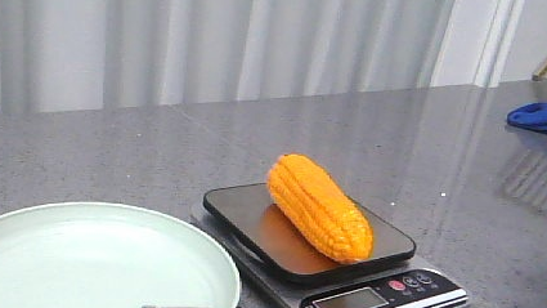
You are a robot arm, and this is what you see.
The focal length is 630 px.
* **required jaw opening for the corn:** 1.7 inches.
